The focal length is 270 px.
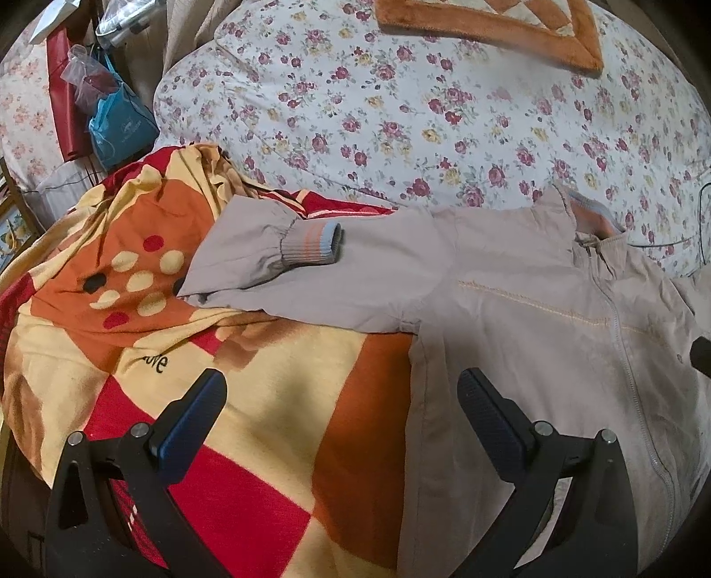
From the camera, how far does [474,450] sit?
0.12 m

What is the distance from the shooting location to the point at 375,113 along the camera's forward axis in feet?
1.14

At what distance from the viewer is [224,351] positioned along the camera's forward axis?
0.728 feet

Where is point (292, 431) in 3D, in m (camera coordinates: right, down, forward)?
(-0.031, 0.088, 0.155)

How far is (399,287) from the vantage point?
222 mm

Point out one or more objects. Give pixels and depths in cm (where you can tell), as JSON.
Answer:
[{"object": "beige jacket", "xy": [524, 320], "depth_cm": 18.1}, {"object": "ribbed cuff", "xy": [317, 244], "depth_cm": 25.1}, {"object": "white quilt", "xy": [400, 102], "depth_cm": 33.2}, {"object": "blue bag", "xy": [117, 126]}, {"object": "orange checked mat", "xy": [502, 22]}]

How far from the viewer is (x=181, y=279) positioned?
301 millimetres

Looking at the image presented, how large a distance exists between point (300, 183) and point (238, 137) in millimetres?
160

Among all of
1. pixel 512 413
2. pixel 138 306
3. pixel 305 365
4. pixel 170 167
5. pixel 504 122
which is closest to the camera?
pixel 512 413

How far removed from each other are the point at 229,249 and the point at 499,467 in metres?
0.28

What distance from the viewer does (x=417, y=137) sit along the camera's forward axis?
0.33m

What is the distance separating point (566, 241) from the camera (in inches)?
10.53

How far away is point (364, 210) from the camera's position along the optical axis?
387mm

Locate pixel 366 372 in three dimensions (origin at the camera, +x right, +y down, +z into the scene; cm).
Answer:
(1.7, 5.8, 18.7)

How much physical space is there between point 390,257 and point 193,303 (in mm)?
207

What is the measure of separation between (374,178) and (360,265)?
17.4 cm

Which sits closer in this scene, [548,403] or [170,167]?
[548,403]

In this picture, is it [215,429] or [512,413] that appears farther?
[215,429]
